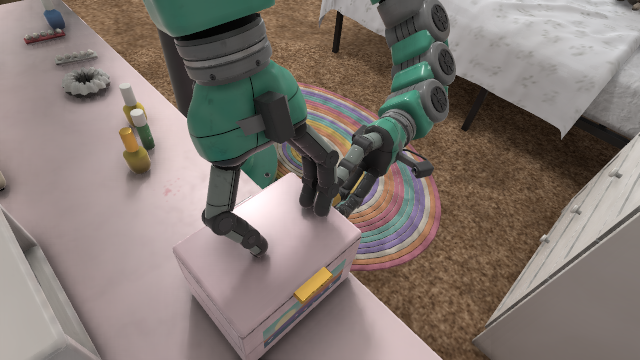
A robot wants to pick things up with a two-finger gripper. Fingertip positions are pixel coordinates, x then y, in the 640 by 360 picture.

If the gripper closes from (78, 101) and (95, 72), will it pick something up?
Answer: Yes

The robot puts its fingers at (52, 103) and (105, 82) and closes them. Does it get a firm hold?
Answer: No

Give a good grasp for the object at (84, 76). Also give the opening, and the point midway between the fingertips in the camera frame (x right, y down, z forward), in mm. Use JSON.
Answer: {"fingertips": [[59, 93], [115, 79]], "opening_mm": 90, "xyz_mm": [-404, -164, 616]}

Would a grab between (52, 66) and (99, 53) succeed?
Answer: Yes

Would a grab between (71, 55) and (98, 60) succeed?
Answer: Yes

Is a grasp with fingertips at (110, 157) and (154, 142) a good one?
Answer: Yes

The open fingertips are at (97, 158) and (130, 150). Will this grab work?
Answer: No

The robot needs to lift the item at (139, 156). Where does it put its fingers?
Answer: [[113, 152], [150, 144]]

